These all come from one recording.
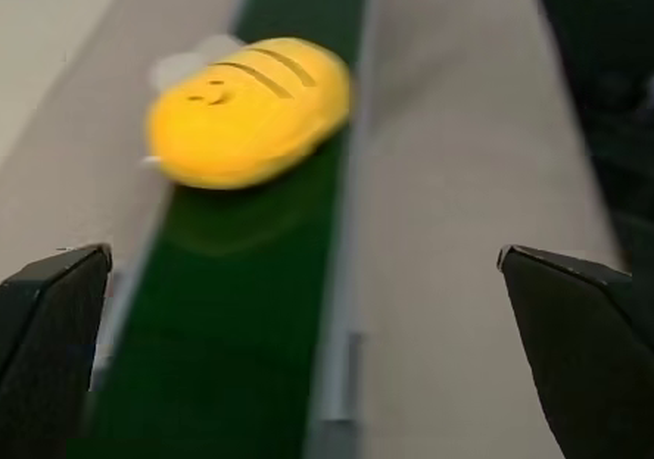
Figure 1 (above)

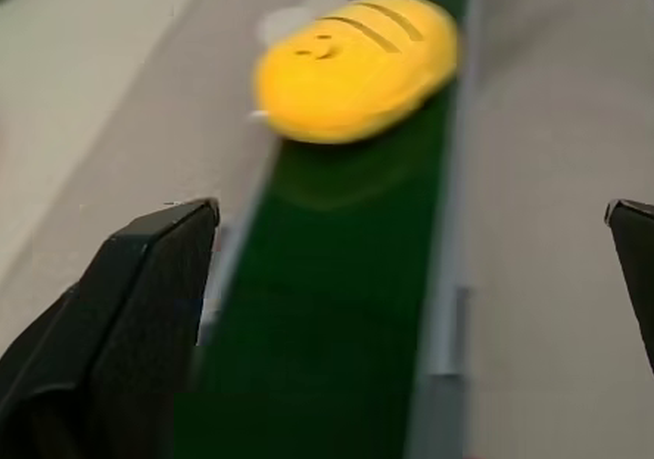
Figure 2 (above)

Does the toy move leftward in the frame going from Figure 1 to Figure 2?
no
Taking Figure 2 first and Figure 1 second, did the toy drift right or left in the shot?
left
